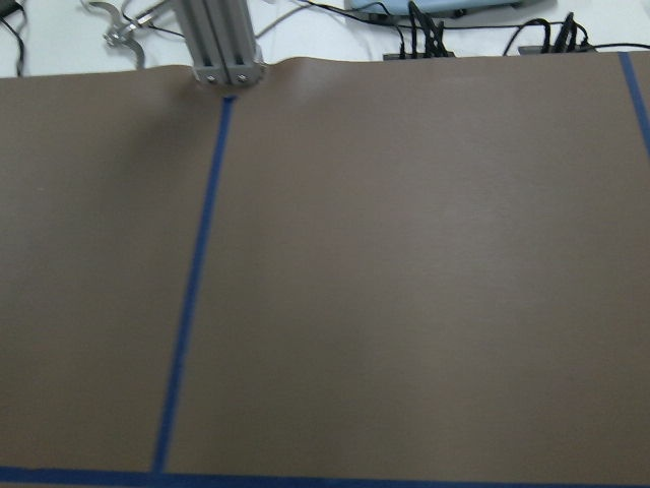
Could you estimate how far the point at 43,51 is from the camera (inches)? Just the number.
27.6
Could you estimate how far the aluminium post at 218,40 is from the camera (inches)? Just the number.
17.5
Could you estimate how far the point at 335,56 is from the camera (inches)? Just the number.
25.6
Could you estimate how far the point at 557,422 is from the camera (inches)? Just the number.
12.9
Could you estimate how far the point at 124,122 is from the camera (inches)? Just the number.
19.0
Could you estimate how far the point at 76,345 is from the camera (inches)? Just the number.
15.0
